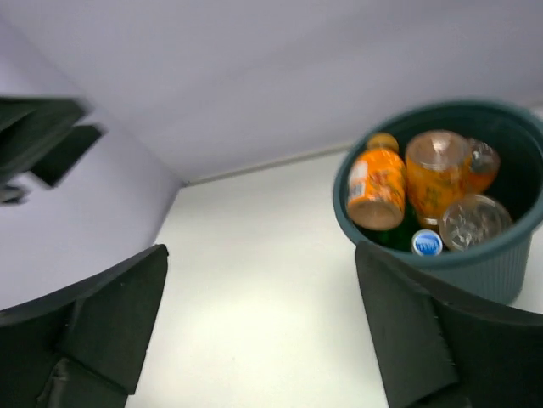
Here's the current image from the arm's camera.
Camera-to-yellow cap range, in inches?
16.7
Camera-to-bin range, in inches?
13.1
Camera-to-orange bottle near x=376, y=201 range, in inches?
14.0
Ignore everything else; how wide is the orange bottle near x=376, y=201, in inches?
2.4
